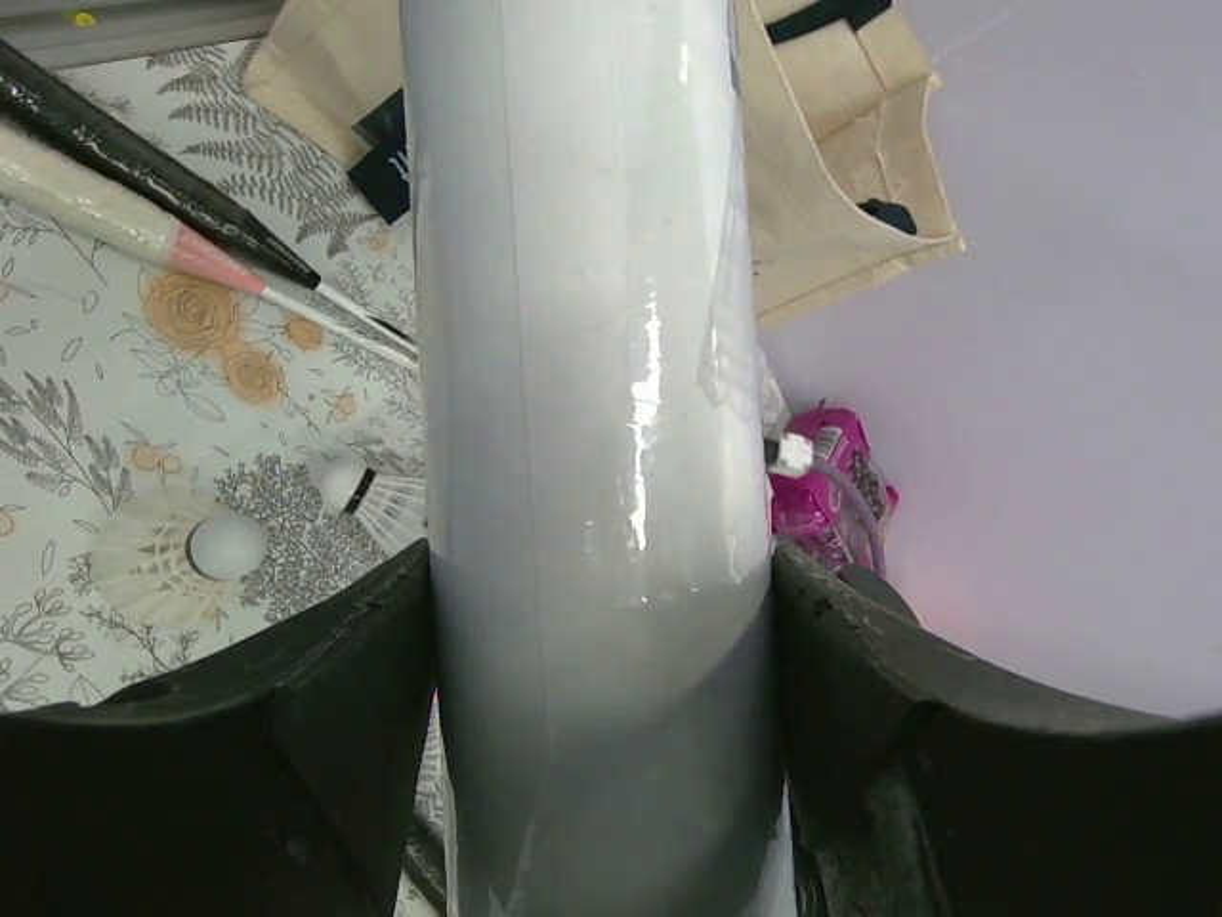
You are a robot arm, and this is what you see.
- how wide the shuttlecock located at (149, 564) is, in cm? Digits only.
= 6.3
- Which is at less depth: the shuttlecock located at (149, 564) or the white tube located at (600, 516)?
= white tube
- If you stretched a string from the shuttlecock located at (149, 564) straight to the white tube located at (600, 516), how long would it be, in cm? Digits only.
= 30.6
